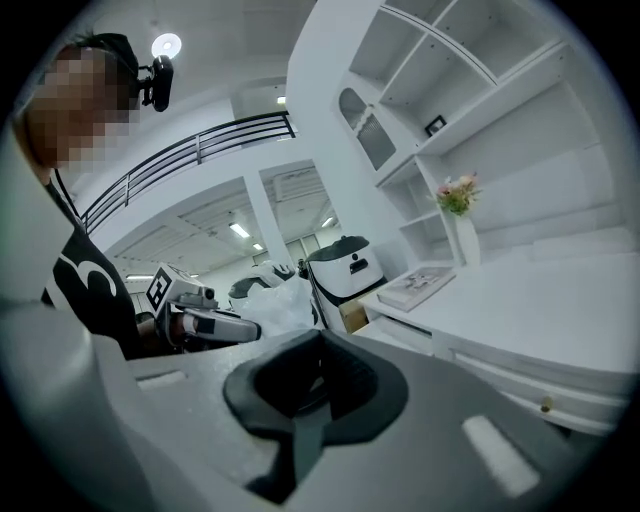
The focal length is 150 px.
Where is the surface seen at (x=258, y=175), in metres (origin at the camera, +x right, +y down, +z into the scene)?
(-0.828, -1.054, 1.802)

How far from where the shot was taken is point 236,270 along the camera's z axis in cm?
434.1

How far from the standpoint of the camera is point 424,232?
0.83 meters

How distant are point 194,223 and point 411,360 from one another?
12.039 feet

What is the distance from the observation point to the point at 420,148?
47.1 cm

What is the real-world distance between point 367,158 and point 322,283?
94.3 centimetres

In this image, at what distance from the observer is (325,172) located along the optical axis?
73.51 inches

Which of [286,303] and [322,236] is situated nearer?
[286,303]

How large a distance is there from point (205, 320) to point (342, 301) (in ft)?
3.36

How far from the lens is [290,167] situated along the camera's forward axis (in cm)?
202.3

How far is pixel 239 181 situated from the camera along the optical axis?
1.83m

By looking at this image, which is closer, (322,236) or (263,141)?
(263,141)

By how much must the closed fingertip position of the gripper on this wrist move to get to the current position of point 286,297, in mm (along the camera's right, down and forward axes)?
(-38, 4, 86)

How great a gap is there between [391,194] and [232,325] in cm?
92.0

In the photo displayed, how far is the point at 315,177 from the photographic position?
290.9 cm

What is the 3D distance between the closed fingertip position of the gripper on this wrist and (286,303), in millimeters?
91

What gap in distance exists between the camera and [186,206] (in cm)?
173.0

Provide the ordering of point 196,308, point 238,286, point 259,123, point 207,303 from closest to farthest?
point 196,308, point 207,303, point 238,286, point 259,123

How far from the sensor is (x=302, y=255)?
13.877 feet

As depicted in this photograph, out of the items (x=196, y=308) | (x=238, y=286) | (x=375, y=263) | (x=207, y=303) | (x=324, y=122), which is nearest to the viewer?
(x=196, y=308)

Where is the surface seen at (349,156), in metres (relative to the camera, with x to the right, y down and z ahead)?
(0.281, -0.953, 1.307)

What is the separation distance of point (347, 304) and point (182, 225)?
3.31 metres

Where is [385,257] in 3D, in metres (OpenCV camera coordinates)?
(0.624, 0.030, 1.385)

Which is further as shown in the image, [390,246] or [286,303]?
[390,246]

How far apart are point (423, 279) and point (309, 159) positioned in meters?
2.18

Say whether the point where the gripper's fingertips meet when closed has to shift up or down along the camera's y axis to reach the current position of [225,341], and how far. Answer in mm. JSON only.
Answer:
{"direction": "down", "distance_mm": 62}

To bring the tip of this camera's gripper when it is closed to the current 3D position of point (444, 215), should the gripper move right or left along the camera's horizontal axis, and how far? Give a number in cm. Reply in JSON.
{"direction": "right", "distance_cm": 51.2}
